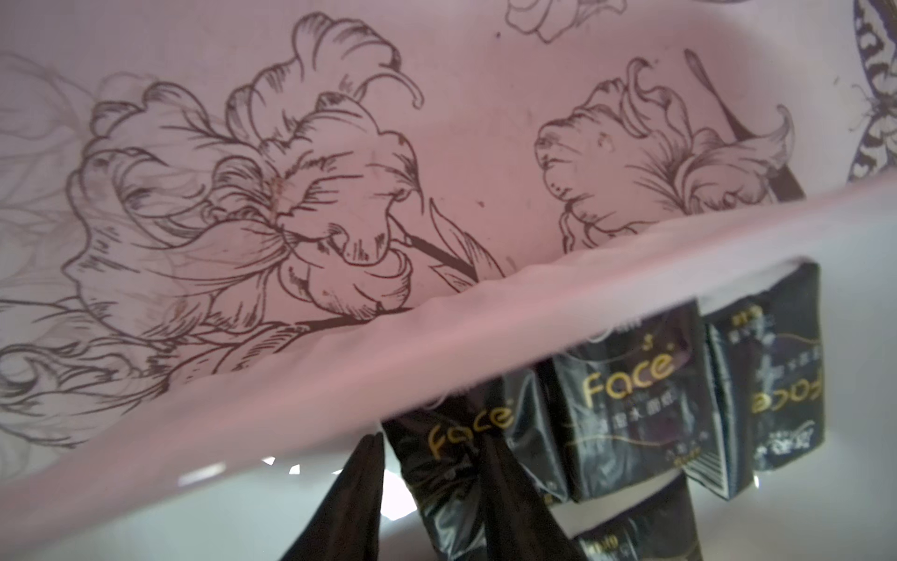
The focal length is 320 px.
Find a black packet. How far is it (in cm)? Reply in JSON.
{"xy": [630, 404], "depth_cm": 8.7}
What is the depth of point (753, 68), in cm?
11.2
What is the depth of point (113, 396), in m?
0.09
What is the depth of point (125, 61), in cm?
7.8
